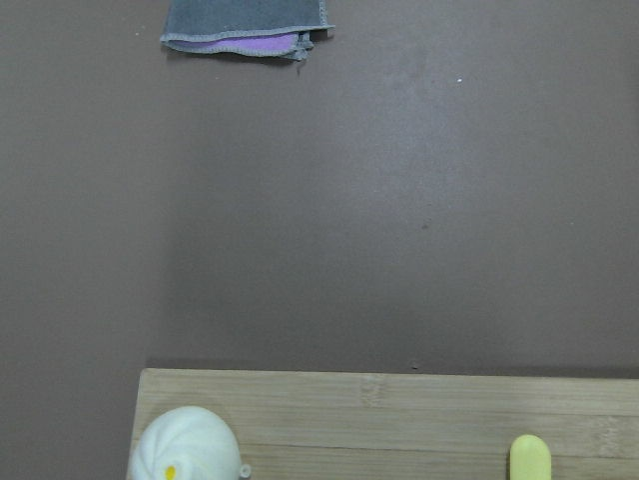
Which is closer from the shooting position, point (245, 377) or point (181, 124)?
point (245, 377)

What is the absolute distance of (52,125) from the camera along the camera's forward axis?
367 mm

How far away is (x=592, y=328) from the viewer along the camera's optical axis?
29.7cm

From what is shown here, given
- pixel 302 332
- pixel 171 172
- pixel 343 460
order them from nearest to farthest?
pixel 343 460 < pixel 302 332 < pixel 171 172

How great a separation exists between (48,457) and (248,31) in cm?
33.6

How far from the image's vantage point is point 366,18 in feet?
1.246

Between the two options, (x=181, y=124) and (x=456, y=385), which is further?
(x=181, y=124)

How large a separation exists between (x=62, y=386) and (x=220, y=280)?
12.4 cm

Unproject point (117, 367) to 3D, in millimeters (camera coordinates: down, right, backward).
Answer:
(86, -136, -307)

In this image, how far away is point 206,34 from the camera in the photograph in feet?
1.220

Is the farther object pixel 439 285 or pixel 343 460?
pixel 439 285

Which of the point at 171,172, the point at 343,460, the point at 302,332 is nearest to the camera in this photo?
the point at 343,460

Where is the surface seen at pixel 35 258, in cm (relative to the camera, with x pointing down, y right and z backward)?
(1.4, -20.7, -33.4)

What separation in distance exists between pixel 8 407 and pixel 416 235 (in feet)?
0.975

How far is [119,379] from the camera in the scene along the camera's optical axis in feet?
1.001

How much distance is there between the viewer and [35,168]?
0.356m

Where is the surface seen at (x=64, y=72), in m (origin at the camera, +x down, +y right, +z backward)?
(-0.137, -0.212, -0.381)

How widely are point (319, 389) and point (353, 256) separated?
0.092 m

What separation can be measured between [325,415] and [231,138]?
0.692 feet

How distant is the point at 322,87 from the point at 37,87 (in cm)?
23.5

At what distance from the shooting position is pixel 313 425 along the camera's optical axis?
273 millimetres

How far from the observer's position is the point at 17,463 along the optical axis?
29.3 cm

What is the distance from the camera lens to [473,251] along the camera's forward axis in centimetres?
31.7
